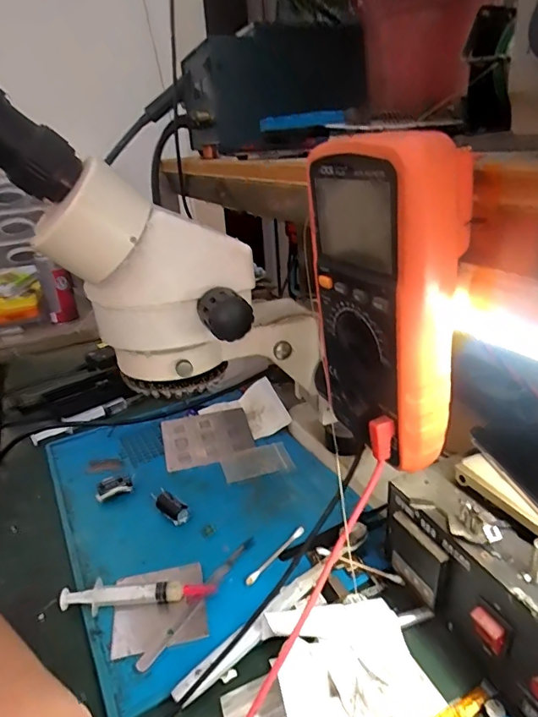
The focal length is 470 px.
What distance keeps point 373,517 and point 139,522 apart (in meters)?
0.213

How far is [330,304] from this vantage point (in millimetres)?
284

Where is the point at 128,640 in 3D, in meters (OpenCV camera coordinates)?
(-0.098, 0.197, 0.327)

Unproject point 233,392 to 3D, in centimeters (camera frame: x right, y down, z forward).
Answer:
(-4.6, 4.3, 59.5)

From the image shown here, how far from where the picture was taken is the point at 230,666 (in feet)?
0.998

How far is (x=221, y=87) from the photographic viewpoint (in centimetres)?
59.5

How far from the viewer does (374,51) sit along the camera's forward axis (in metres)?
0.501

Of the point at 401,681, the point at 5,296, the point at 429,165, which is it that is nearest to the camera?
the point at 429,165

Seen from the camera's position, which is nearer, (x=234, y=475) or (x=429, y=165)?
(x=429, y=165)

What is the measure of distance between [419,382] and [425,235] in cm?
7.5

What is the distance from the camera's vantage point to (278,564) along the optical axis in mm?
384

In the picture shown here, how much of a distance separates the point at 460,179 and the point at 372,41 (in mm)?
372

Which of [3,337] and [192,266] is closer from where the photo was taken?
[192,266]

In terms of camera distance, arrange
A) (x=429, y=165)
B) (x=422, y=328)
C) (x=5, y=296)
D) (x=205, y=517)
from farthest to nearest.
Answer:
(x=5, y=296) → (x=205, y=517) → (x=422, y=328) → (x=429, y=165)

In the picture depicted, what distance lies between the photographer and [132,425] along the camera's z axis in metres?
0.578

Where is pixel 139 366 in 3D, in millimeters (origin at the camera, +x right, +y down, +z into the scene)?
(-95, 6, 347)

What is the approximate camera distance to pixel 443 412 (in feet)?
0.855

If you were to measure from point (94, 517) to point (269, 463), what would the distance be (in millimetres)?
179

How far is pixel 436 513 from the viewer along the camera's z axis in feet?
1.011

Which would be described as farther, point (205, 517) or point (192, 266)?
point (205, 517)

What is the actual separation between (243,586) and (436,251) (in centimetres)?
28.7

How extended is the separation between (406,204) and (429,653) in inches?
11.38

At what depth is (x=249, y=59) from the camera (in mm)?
585
